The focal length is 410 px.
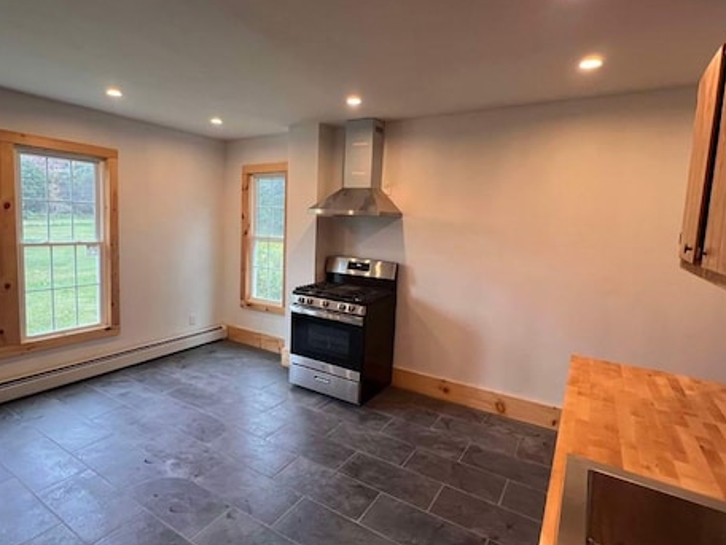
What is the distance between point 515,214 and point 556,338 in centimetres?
104

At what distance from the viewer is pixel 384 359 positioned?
3.98 metres

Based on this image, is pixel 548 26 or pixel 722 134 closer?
pixel 722 134

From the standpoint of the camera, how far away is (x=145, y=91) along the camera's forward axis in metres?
3.04

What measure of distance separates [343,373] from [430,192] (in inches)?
71.6

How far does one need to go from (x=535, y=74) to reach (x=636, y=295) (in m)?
1.73

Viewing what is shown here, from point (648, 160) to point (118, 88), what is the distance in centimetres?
392

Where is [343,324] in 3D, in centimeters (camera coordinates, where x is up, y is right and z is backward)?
(-45, -20, -366)

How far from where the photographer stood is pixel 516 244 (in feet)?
11.5

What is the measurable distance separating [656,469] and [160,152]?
464 cm

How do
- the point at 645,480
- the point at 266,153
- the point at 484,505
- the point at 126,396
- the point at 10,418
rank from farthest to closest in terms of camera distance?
the point at 266,153 → the point at 126,396 → the point at 10,418 → the point at 484,505 → the point at 645,480

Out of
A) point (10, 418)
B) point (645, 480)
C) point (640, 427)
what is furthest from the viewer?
point (10, 418)

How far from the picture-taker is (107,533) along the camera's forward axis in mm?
2004

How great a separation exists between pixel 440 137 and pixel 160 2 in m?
2.53

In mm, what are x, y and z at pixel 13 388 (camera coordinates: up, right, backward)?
(-962, -2931, -3208)

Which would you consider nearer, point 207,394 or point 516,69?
point 516,69

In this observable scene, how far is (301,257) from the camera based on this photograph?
426 cm

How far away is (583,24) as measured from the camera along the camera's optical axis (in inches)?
78.6

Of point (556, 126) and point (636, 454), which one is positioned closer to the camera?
point (636, 454)

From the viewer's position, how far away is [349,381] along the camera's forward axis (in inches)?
144

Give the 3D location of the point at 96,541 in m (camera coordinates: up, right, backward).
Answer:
(-1.31, -1.32, -1.94)

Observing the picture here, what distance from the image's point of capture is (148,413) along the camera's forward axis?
126 inches

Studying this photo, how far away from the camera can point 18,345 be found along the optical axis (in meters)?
3.26
